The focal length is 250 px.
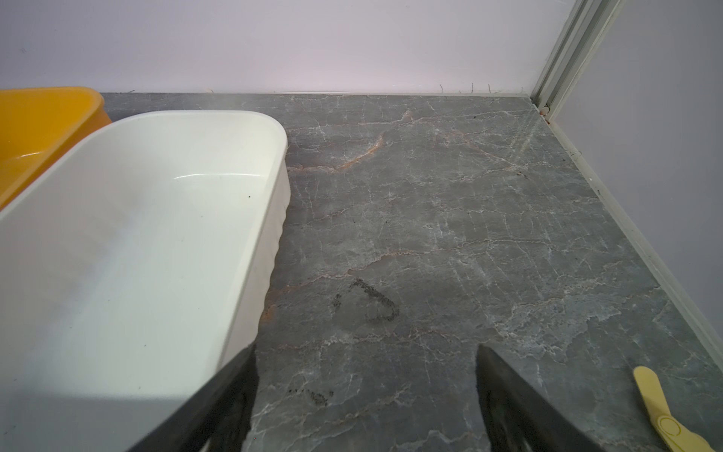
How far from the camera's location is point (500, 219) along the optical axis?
237 mm

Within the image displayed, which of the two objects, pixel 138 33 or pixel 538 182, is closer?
pixel 538 182

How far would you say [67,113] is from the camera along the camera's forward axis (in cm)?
26.2

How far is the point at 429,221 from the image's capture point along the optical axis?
235mm

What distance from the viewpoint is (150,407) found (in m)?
0.151

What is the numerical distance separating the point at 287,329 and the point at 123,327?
11.6 centimetres

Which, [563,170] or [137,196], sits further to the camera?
[563,170]

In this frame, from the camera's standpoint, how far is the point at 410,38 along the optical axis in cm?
35.8

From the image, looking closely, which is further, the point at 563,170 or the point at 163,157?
the point at 563,170

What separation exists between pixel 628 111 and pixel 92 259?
0.515 metres

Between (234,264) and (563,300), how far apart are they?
25.9 centimetres

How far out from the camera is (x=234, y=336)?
12.2 centimetres

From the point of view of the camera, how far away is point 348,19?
0.343 m

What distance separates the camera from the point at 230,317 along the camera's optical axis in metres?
0.119

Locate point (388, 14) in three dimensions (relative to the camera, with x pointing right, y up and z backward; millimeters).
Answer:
(30, 255, -339)

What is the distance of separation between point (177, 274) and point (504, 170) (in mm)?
323

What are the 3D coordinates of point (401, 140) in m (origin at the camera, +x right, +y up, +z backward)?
(0.044, 0.088, -0.309)
